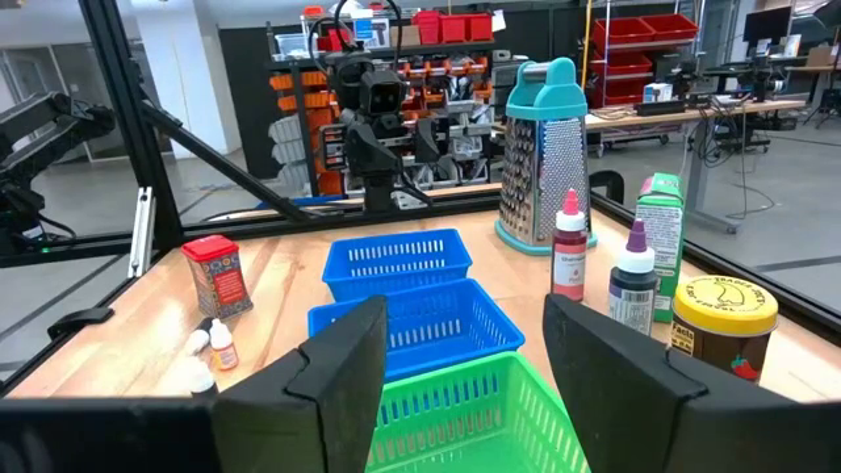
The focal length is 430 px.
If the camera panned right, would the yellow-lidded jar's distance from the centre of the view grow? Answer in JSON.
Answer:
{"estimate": "no"}
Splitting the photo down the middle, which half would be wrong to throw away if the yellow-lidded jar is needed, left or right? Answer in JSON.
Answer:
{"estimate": "right"}
